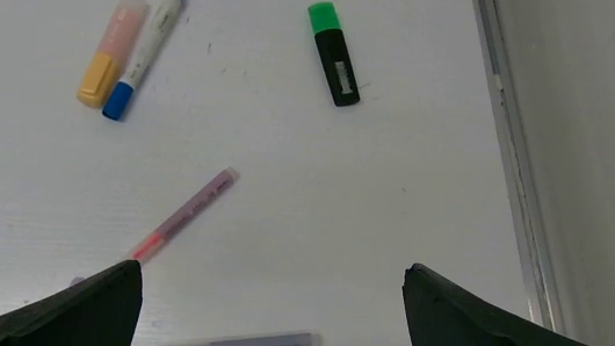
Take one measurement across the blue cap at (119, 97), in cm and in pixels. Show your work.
Physical size ≈ 3.2 cm
Edges: (110, 117), (126, 84)
Apparent size = √((126 - 110)² + (117 - 84)²) = 37 px
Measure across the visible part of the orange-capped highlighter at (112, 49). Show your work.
Physical size ≈ 2.6 cm
Edges: (100, 44), (128, 57)
Apparent size = √((128 - 100)² + (57 - 44)²) = 31 px
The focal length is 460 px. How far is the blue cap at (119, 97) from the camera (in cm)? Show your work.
Depth = focal length × physical size / apparent size = 460 × 3.2 / 37 = 39.8 cm
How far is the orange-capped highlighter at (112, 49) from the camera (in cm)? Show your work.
Depth = focal length × physical size / apparent size = 460 × 2.6 / 31 = 38.6 cm
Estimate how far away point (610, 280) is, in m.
0.365
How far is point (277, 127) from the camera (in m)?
0.401
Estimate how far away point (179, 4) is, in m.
0.424
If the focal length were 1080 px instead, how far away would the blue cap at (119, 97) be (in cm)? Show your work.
Depth = focal length × physical size / apparent size = 1080 × 3.2 / 37 = 93.4 cm
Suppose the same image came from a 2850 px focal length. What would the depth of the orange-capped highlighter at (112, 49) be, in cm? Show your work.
Depth = focal length × physical size / apparent size = 2850 × 2.6 / 31 = 239.0 cm
